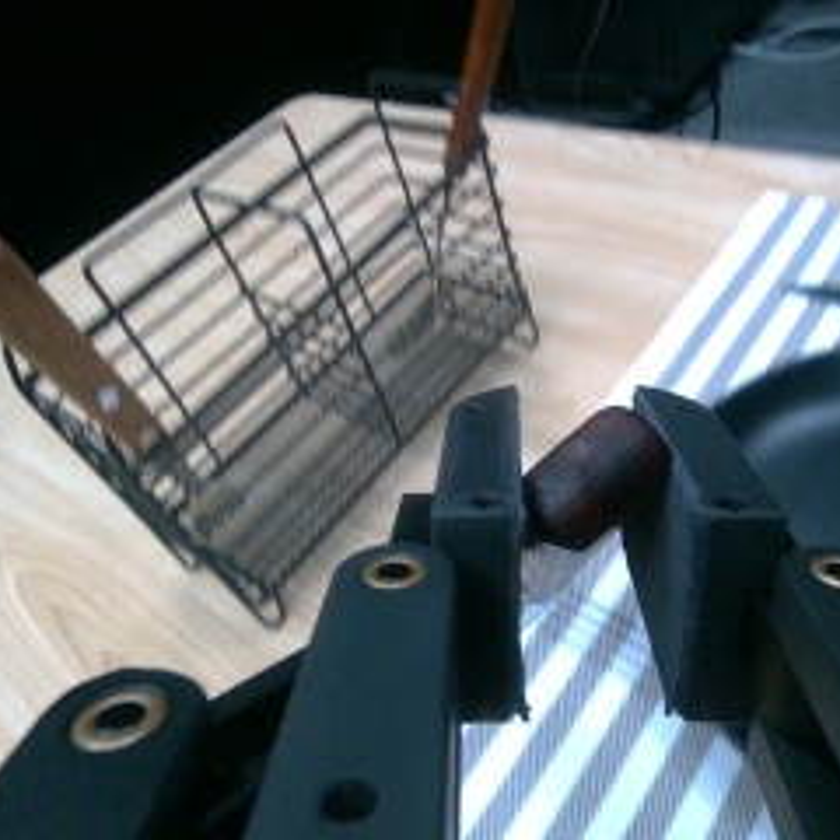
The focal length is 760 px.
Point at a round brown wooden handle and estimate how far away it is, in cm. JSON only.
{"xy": [593, 477], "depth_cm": 9.0}
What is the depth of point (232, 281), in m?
0.543
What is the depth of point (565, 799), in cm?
26.3
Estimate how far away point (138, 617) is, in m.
0.360
